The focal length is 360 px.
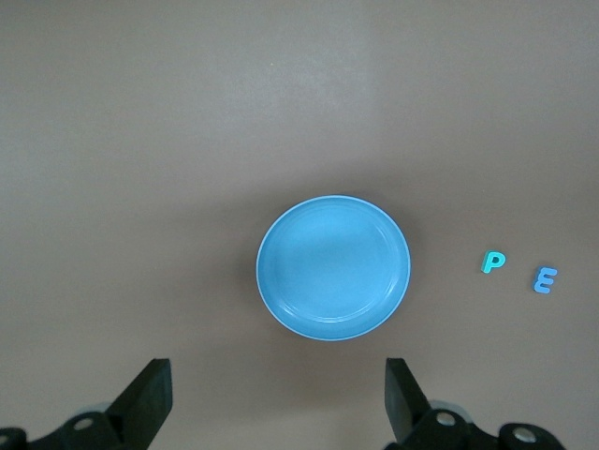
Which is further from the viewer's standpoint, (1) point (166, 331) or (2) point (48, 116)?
(1) point (166, 331)

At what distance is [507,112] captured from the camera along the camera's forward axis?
17.56 inches

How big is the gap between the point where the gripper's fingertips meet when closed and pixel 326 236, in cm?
31.8

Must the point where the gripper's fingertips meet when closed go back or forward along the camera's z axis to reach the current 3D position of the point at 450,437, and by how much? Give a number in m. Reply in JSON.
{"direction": "back", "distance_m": 0.068}

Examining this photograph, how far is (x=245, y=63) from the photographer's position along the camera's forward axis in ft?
1.396

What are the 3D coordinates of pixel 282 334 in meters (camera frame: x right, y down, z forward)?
(-0.029, 0.149, 0.515)

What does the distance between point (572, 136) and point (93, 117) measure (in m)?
0.596

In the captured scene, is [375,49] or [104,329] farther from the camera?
[104,329]

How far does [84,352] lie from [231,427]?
243 mm

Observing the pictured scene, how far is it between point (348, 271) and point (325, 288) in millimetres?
39

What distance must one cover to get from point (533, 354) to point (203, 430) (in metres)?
0.510

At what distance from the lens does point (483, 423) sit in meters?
0.564

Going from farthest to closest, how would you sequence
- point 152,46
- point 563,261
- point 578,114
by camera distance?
point 563,261
point 578,114
point 152,46

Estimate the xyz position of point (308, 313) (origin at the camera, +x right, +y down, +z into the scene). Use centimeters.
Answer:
(0.8, 11.6, 49.8)

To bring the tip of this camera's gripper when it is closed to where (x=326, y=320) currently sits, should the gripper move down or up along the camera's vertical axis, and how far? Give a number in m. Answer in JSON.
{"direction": "down", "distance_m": 0.063}

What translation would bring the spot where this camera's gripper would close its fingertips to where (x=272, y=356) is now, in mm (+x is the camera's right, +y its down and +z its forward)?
(-32, 122, 359)

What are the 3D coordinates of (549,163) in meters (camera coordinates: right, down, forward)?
(0.319, -0.084, 0.463)

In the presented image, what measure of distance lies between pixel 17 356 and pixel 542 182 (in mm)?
761

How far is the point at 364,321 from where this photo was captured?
494 mm

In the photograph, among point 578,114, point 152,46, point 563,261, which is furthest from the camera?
point 563,261

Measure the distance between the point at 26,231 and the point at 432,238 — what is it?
21.04 inches

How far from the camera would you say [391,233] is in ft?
1.528

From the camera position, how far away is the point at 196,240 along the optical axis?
478mm

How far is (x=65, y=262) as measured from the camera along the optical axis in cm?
48.1

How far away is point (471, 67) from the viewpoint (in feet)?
1.419

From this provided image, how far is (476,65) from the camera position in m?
0.432

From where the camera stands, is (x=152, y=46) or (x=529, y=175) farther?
(x=529, y=175)
